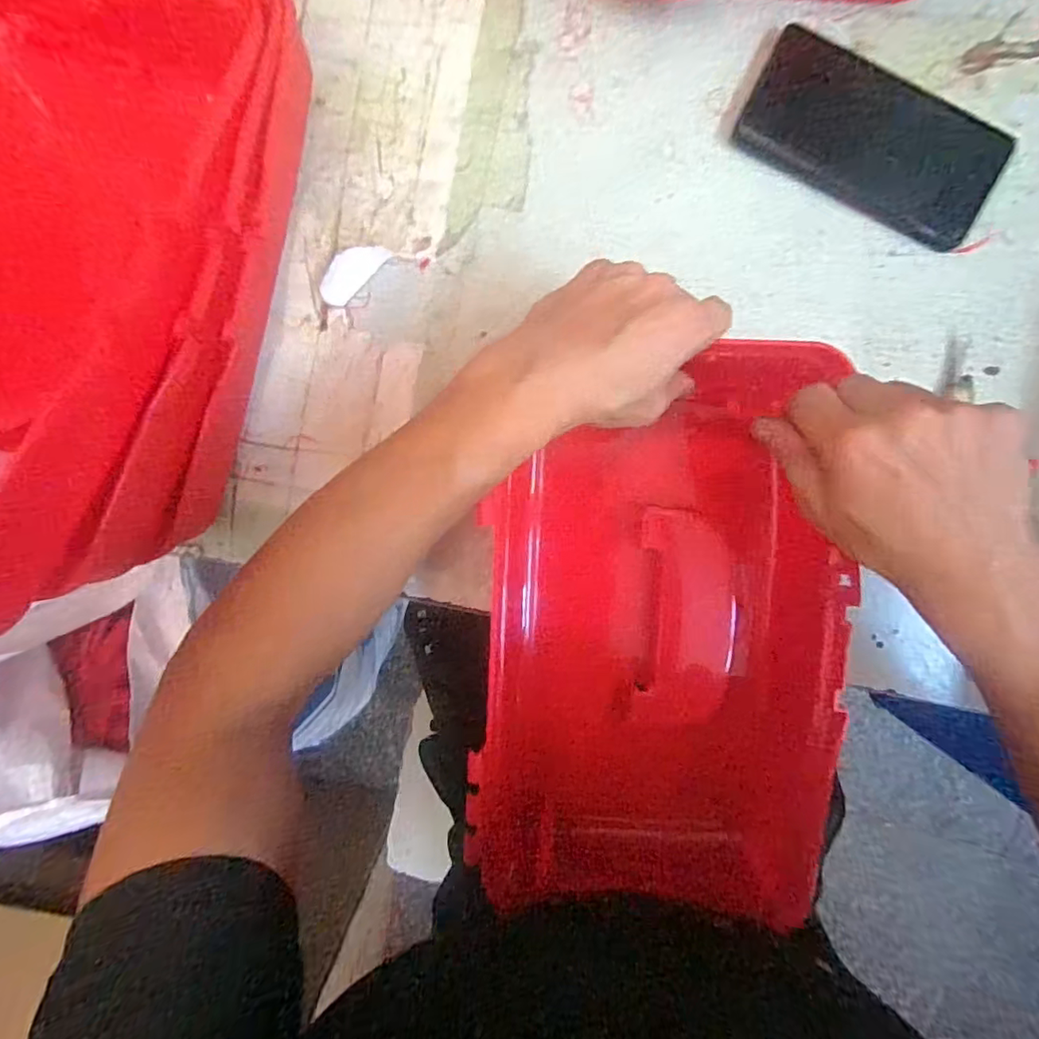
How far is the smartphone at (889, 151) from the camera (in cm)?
36.1
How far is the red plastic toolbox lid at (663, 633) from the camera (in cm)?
36.2
